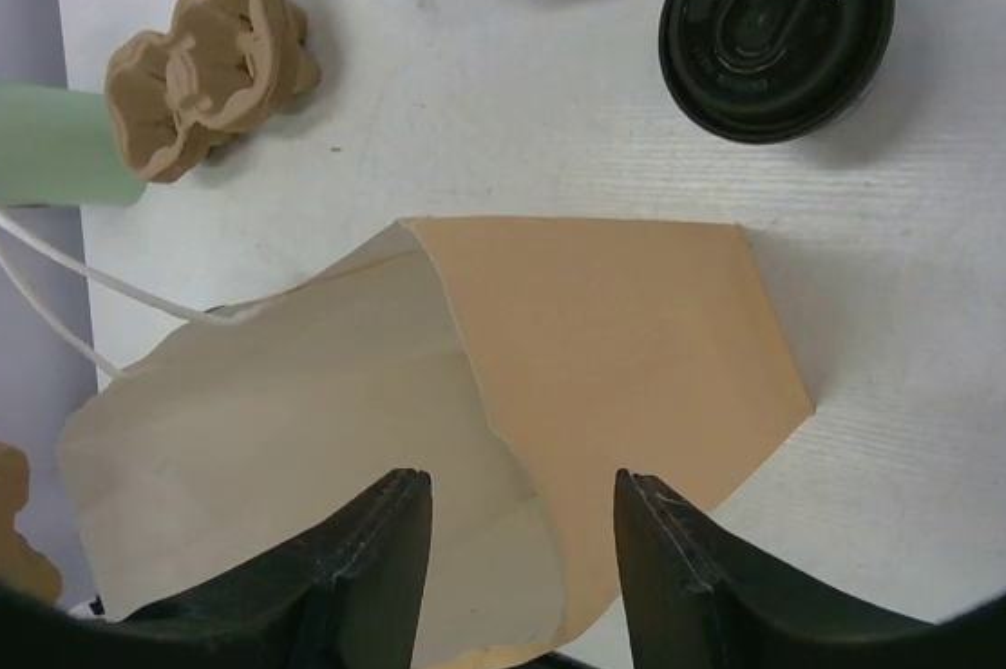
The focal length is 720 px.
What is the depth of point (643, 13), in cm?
39.7
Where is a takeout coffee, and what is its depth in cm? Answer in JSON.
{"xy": [778, 2], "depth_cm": 26.5}
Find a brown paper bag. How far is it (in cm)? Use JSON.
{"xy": [619, 355], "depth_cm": 21.6}
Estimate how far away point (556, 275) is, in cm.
20.4
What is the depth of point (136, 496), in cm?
29.0
